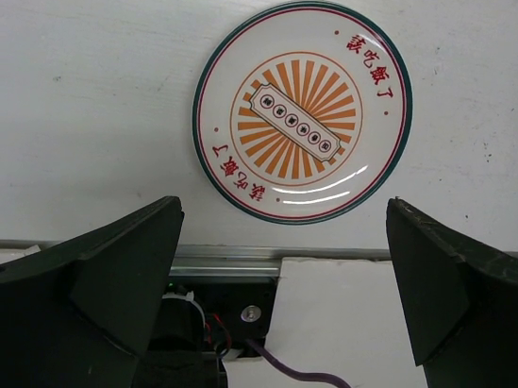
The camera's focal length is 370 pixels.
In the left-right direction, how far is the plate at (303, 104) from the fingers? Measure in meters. right by 0.011 meters
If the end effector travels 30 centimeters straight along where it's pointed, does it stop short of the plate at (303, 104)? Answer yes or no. no
